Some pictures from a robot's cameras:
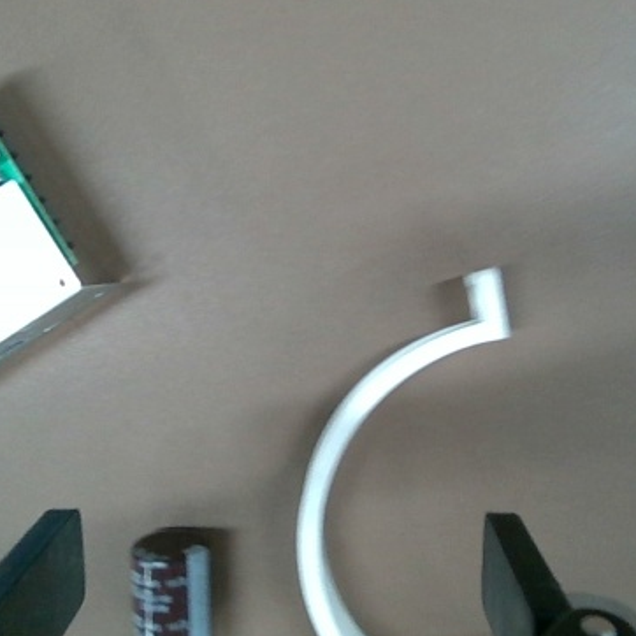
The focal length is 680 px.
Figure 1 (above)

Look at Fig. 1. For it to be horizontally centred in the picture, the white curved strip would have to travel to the left.
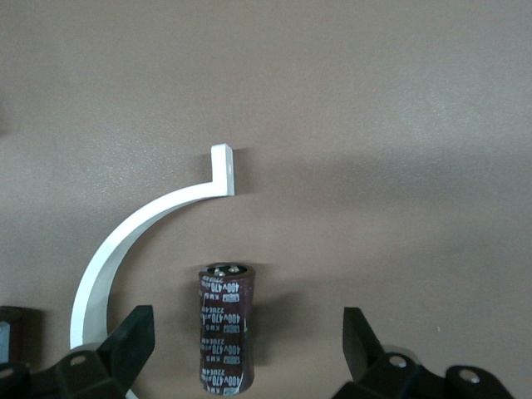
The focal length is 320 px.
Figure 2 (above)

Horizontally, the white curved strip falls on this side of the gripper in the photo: left
